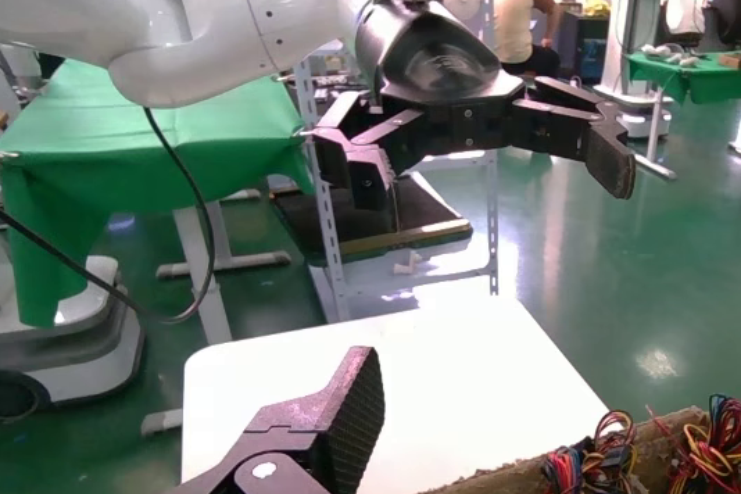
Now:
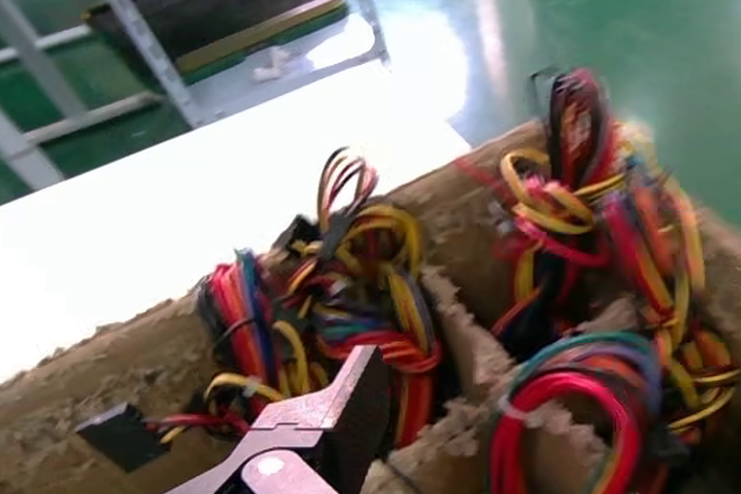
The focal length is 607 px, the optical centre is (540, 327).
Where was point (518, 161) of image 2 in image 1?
[690, 429]
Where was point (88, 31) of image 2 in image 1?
[247, 194]
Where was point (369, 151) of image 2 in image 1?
[508, 363]
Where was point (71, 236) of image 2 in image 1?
[282, 376]
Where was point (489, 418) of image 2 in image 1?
out of view
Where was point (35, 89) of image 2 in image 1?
hidden
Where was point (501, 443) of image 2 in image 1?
out of view
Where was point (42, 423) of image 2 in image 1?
out of view
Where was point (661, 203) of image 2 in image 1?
out of view
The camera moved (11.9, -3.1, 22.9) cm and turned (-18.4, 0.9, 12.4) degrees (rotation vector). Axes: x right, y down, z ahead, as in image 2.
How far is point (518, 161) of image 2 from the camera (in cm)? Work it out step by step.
Match in image 1: (690, 429)
Lens distortion: small
Corrected for the turn = (690, 429) rotated by (18.4, -0.9, -12.4) degrees = (678, 200)
Shift in x = 678 - 518 = 160 px
Pixels from centre = 678 - 540 = 138 px
Depth = (focal length × move right - pixels from centre × move ahead) / shift = (607 × 11.9 - 138 × 22.9) / 160 = (7223.3 - 3160.2) / 160 = 4063.1 / 160 = 25.4 cm
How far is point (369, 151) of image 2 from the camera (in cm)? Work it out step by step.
Match in image 1: (508, 363)
Lens distortion: small
Corrected for the turn = (508, 363) rotated by (18.4, -0.9, -12.4) degrees = (484, 173)
Shift in x = 484 - 369 = 115 px
Pixels from centre = 484 - 540 = -56 px
Depth = (focal length × move right - pixels from centre × move ahead) / shift = (607 × 11.9 - (-56) × 22.9) / 115 = (7223.3 - (-1282.4)) / 115 = 8505.7 / 115 = 74.0 cm
